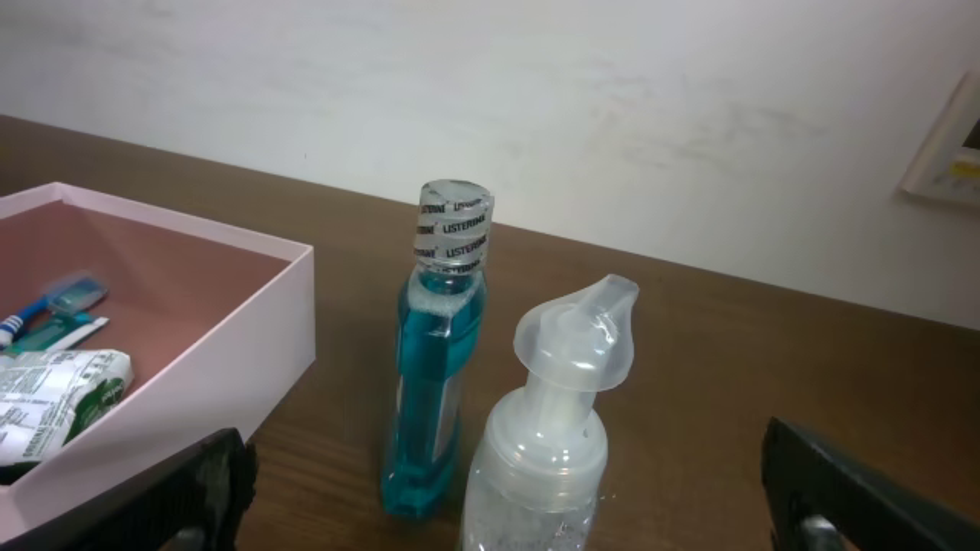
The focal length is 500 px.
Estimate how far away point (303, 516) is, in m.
0.26
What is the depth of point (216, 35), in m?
0.59
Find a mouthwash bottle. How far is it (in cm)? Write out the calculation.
Location: (444, 291)
Edge pixels: (398, 342), (470, 355)
Size in pixels = sqrt((470 - 398)**2 + (355 - 342)**2) = 73 px
Actual size ~ 3.2 cm
Distance from the camera = focal length * actual size / size in pixels = 500 * 3.2 / 73 = 21.9 cm
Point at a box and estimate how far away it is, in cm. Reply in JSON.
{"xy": [205, 306], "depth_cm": 36.2}
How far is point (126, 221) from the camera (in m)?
0.33
